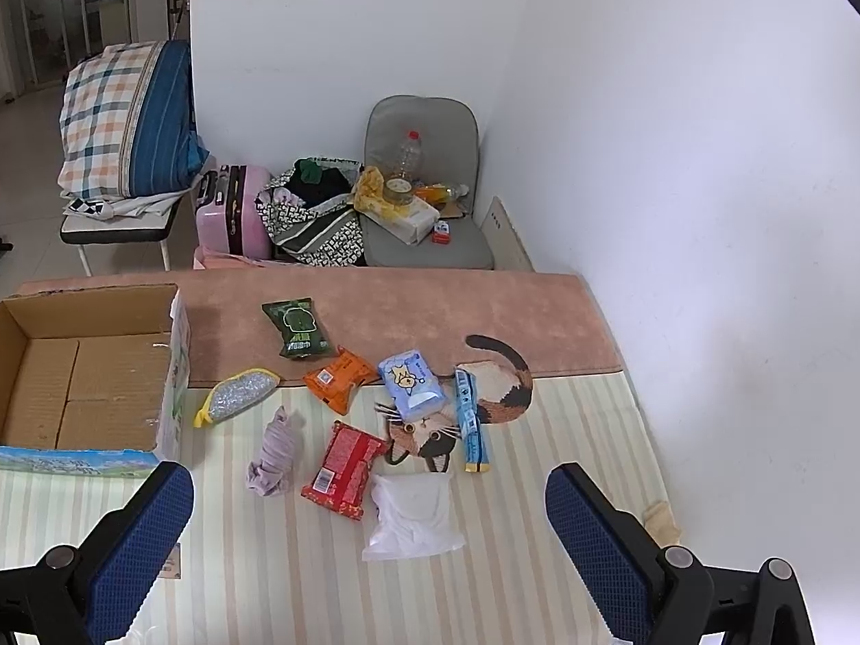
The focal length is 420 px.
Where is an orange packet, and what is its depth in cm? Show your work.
Position in the image: (336, 381)
Opposite edges: (321, 399), (359, 357)
Apparent size = √((359 - 321)² + (399 - 357)²) = 57 px
Actual size ≈ 8.1 cm
Distance from the camera = focal length · actual size / apparent size = 420 · 8.1 / 57 = 59.7 cm
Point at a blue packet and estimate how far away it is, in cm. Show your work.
Position in the image: (412, 384)
Opposite edges: (398, 354), (428, 415)
Apparent size = √((428 - 398)² + (415 - 354)²) = 68 px
Actual size ≈ 10.0 cm
Distance from the camera = focal length · actual size / apparent size = 420 · 10.0 / 68 = 61.8 cm
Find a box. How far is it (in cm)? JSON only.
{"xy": [81, 378], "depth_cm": 54.6}
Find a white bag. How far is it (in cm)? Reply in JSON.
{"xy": [415, 526], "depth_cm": 46.2}
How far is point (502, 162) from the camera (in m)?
1.188
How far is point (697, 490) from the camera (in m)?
0.507
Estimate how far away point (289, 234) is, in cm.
123.5
